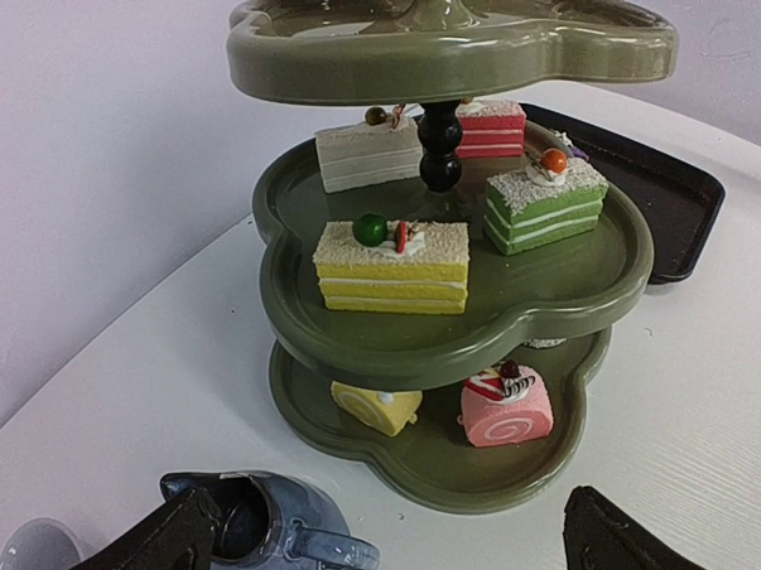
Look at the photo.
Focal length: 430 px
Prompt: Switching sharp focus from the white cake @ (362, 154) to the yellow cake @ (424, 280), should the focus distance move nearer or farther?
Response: nearer

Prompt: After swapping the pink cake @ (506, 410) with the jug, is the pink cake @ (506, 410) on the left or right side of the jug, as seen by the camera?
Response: left

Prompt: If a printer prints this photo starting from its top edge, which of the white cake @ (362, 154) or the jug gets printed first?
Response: the white cake

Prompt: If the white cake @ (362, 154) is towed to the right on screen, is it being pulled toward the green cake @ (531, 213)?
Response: yes

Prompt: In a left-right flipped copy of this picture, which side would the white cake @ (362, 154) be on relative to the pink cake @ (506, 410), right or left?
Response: right

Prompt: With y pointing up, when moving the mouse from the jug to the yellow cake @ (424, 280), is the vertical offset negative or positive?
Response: positive

